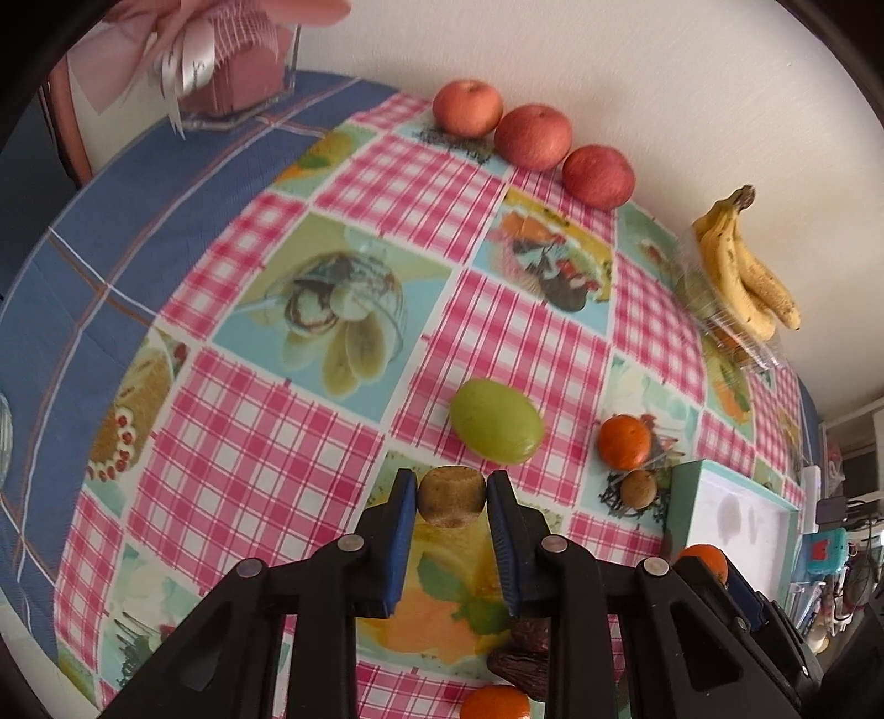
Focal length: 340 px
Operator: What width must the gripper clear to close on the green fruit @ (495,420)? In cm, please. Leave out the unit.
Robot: 5.0
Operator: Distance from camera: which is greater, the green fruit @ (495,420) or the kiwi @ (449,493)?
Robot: green fruit
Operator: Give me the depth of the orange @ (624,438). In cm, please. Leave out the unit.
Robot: 18.9
